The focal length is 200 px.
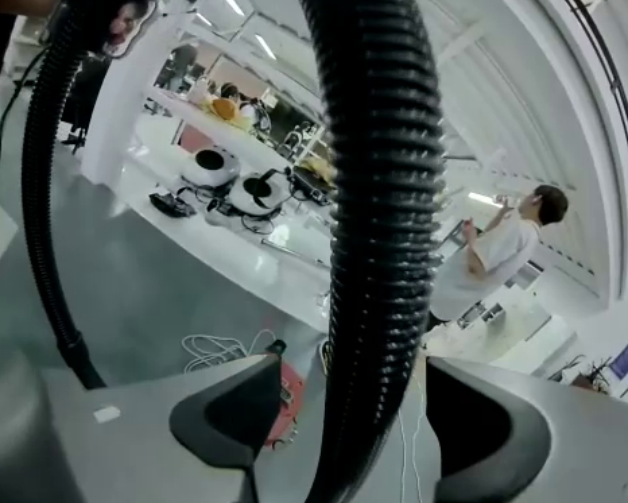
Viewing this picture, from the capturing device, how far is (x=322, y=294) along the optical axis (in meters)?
2.05

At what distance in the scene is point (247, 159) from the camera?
1058 millimetres

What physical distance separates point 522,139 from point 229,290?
3.18 m

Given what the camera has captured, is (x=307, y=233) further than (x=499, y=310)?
No

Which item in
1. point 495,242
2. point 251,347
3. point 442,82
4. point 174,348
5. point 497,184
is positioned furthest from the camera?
point 497,184

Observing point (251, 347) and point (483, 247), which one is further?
point (251, 347)

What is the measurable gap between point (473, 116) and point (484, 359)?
361.9 centimetres

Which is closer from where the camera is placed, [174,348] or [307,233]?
[174,348]

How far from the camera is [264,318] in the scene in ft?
4.12

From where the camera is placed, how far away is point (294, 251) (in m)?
1.30

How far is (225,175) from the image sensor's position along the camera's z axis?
125.0 centimetres

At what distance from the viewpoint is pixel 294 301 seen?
1.71 meters

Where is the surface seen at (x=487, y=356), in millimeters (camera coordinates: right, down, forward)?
(2700, 1712, 2307)

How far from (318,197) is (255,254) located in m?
1.08

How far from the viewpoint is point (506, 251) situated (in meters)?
0.66

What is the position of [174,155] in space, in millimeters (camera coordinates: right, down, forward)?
(-1111, -736, 1419)

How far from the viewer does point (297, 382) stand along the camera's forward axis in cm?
57.1

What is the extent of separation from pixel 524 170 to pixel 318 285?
3075 mm

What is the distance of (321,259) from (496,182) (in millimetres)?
3178

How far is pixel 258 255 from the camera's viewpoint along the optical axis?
191.9 cm

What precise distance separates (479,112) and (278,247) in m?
2.74

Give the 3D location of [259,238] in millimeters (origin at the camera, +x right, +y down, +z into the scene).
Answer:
(-324, -80, 1220)

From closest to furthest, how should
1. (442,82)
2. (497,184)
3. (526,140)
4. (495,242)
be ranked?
(495,242) < (526,140) < (442,82) < (497,184)
